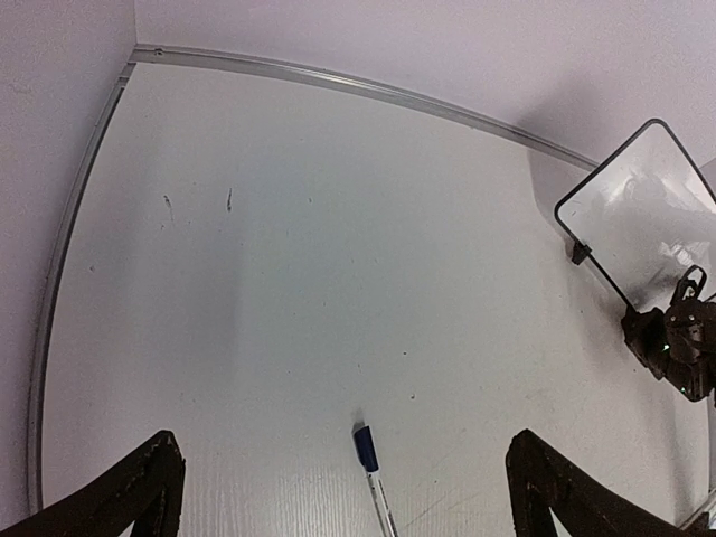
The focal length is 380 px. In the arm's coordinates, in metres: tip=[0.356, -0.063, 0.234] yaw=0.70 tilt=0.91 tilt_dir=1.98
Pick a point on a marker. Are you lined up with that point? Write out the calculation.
Marker: pixel (361, 436)
Going straight down, the gripper lands at: (255, 428)
Gap right in the picture: about 0.094 m
Gap up in the picture: about -0.006 m
Picture right, in the arm's axes = (cos(yaw), sin(yaw)) = (cos(0.70), sin(0.70)) = (0.765, 0.644)
Picture up, in the arm's axes = (-sin(yaw), cos(yaw)) = (-0.644, 0.765)
Move = gap right * picture right + gap up * picture up = 0.094 * (0.765, 0.644) + (-0.006) * (-0.644, 0.765) = (0.076, 0.056) m
New position = tip + move = (0.356, -0.063) + (0.076, 0.056) = (0.432, -0.007) m
Distance to move = sqrt(0.076^2 + 0.056^2) = 0.094 m
Lined up (within 0.02 m)? 0.094 >= 0.02, so no
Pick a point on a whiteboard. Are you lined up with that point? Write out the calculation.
Whiteboard: pixel (302, 262)
Going straight down, the gripper lands at: (255, 428)
Gap right in the picture: about 0.035 m
Gap up in the picture: about 0.156 m
Picture right, in the arm's axes = (cos(yaw), sin(yaw)) = (cos(0.70), sin(0.70)) = (0.765, 0.644)
Picture up, in the arm's axes = (-sin(yaw), cos(yaw)) = (-0.644, 0.765)
Move = gap right * picture right + gap up * picture up = 0.035 * (0.765, 0.644) + 0.156 * (-0.644, 0.765) = (-0.074, 0.142) m
New position = tip + move = (0.356, -0.063) + (-0.074, 0.142) = (0.282, 0.079) m
Distance to move = sqrt((-0.074)^2 + 0.142^2) = 0.160 m
Lined up (within 0.02 m)? 0.160 >= 0.02, so no
